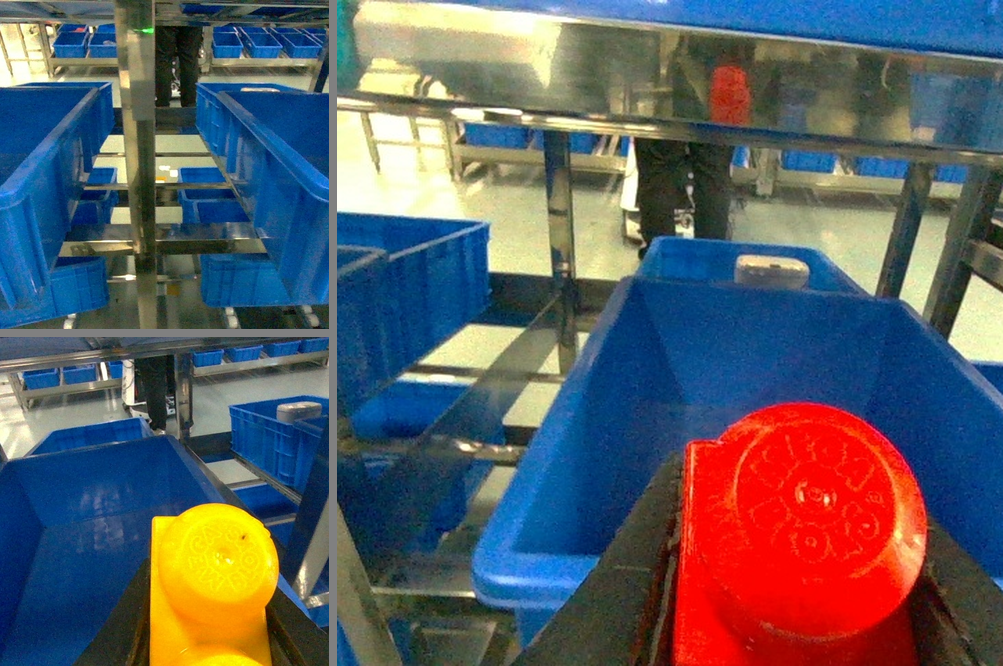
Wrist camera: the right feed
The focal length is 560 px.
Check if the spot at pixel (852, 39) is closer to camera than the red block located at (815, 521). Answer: no
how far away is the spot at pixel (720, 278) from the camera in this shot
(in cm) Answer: approximately 110.0 cm
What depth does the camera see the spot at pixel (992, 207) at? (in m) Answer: approximately 0.931 m
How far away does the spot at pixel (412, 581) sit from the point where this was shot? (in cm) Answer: approximately 46.5 cm
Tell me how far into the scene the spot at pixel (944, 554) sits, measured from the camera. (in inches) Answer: approximately 2.7 in
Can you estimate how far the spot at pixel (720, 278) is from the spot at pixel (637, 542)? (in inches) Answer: approximately 41.1 in
